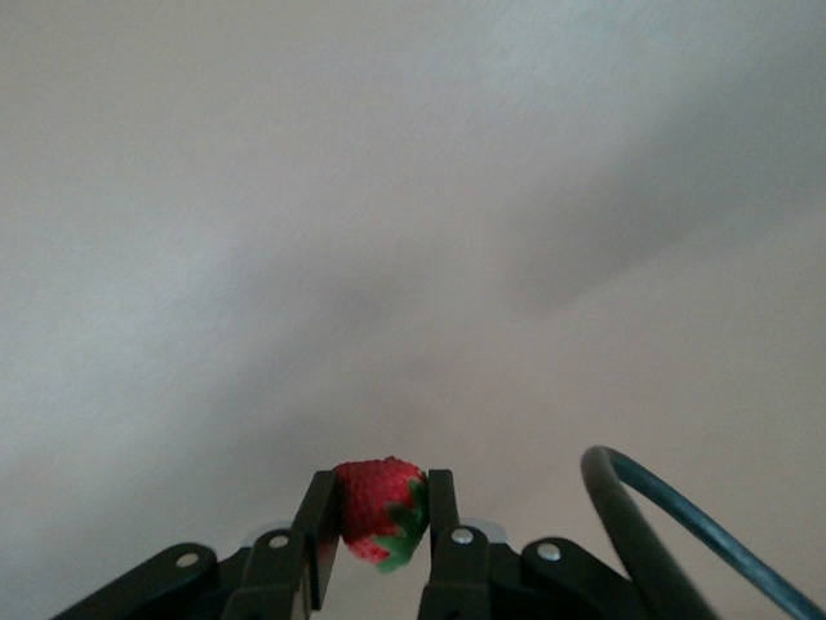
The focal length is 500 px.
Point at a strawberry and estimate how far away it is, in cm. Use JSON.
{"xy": [380, 510], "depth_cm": 14.4}
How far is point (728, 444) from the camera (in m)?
0.33
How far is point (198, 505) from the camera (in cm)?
35.5
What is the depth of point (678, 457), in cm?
33.1
